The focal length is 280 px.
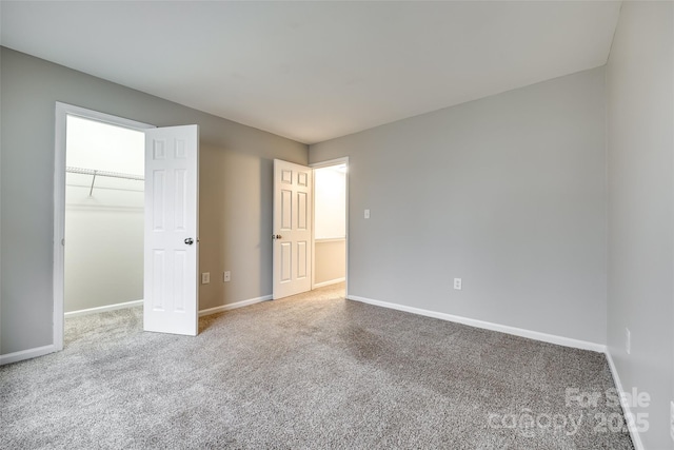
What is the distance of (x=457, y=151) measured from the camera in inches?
122

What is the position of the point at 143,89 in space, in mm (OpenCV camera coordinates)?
(-1897, -1334, 2787)

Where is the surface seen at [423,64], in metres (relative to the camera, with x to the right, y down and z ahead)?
(0.71, -1.32, 2.33)

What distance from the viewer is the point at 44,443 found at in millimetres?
1348

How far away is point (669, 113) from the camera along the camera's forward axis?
1.02m

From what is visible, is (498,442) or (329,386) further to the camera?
(329,386)

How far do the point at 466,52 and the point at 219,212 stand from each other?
2990 mm

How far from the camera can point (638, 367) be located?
4.45ft

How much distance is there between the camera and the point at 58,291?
7.73ft

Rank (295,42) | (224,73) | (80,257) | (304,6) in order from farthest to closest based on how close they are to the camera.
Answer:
(80,257)
(224,73)
(295,42)
(304,6)

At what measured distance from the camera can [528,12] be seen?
1.77m

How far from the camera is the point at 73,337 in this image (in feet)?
8.68

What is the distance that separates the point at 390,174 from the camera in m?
3.67

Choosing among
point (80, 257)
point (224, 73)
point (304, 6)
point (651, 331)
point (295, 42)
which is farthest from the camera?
point (80, 257)

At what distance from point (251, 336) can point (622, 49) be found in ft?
11.2

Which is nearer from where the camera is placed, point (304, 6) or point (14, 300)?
point (304, 6)

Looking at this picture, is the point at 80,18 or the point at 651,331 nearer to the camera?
the point at 651,331

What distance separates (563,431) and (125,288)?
4496mm

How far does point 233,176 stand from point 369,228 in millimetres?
1899

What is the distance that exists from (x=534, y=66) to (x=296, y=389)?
3075 mm

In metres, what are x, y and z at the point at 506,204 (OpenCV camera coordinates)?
(1.65, -0.20, 2.78)

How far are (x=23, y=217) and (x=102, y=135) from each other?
5.89 ft

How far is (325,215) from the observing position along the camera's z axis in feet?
17.0
